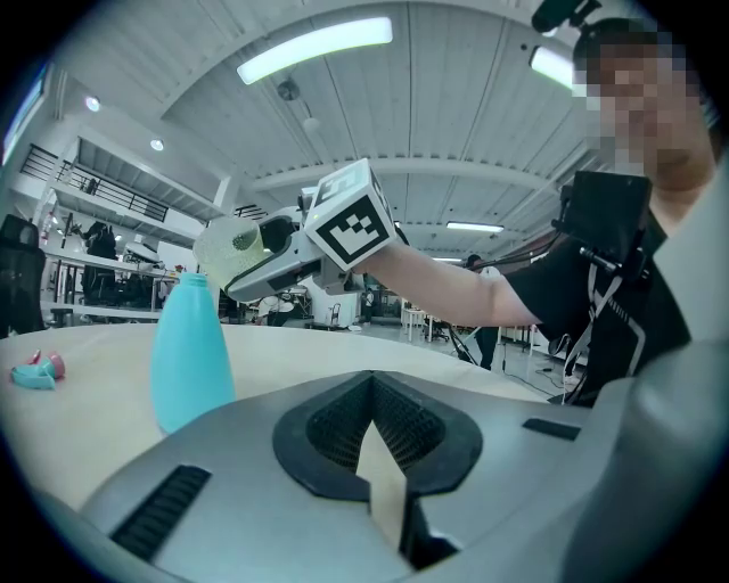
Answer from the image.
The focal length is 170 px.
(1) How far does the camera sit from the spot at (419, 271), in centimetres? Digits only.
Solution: 21.6
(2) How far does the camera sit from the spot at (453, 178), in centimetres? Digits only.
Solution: 225.5
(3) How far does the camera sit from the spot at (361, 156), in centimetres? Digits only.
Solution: 205.5
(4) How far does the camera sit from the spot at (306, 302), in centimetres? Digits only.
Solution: 507.3
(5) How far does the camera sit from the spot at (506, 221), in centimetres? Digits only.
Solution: 309.6
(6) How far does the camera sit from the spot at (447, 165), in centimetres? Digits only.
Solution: 192.3
